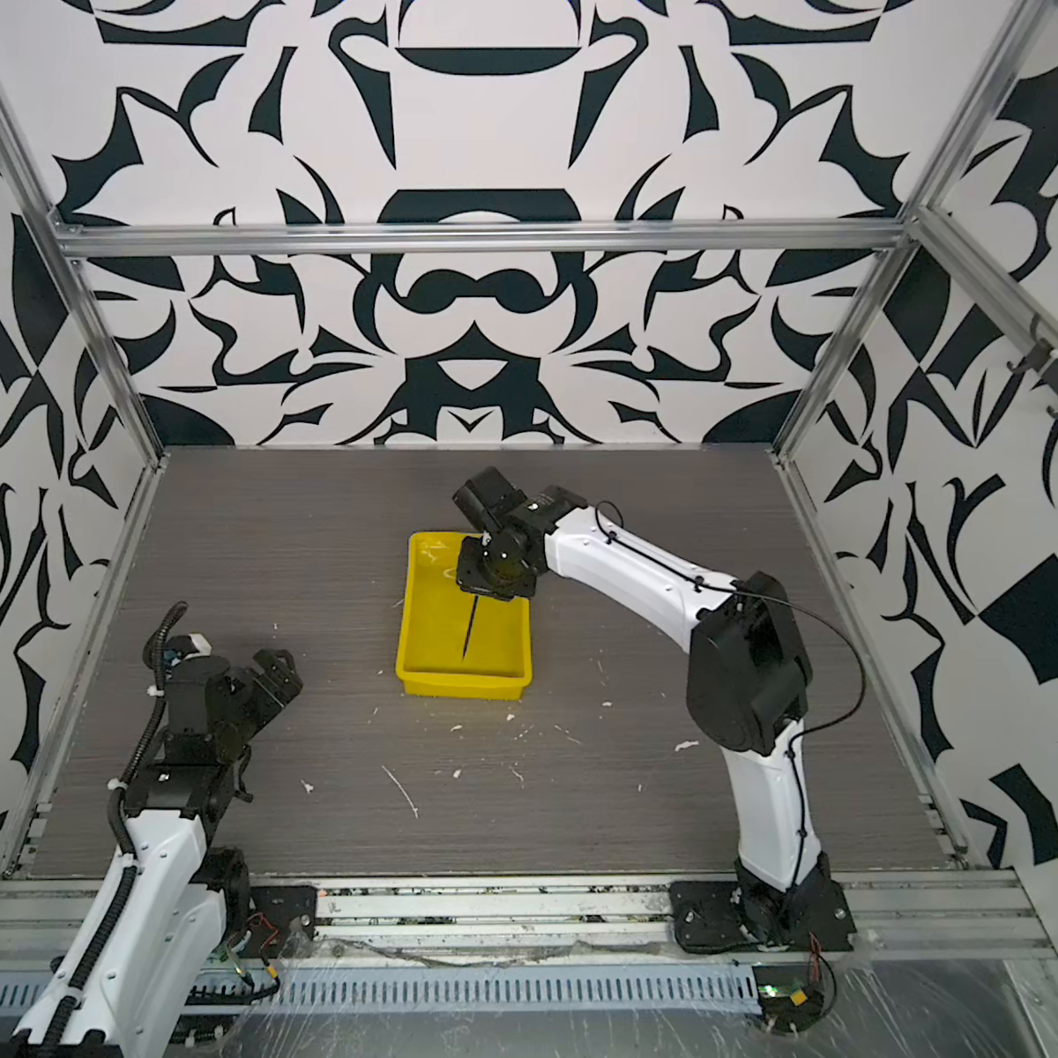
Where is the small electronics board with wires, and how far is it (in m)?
(791, 994), 0.716 m
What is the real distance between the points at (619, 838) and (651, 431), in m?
0.74
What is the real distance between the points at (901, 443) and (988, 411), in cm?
15.1
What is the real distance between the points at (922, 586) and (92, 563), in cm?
124.5
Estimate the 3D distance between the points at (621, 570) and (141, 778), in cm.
47.4
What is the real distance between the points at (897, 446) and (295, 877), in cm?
100.8
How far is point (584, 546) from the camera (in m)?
0.64
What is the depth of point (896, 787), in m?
0.87
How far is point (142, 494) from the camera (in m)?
1.24
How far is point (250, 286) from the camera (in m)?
1.04
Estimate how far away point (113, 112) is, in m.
0.84
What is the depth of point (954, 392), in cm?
87.6
